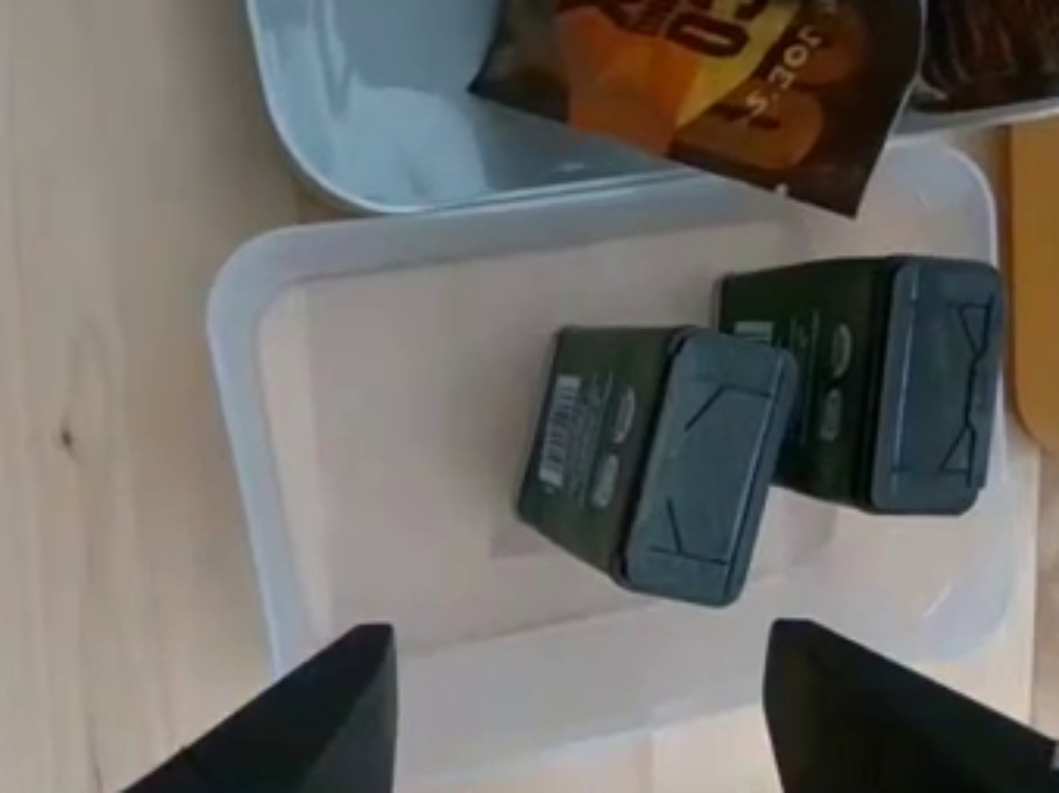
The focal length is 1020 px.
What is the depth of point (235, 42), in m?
0.259
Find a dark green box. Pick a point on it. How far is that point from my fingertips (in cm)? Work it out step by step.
Where the fingertips would meet: at (580, 673), depth ≈ 10.9 cm
Dark green box: at (666, 394), depth ≈ 21.3 cm
Forward = object depth - fingertip depth = 21.3 - 10.9 = 10.4 cm
Right of the fingertips ≈ 2.8 cm
Down from the fingertips ≈ -4.1 cm
Straight-line distance = √(forward² + right² + down²) = √(10.4² + 2.8² + (-4.1)²) = 11.5 cm
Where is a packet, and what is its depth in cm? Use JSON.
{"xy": [738, 76], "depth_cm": 21.3}
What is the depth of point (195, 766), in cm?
7.2
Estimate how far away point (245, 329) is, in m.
0.271
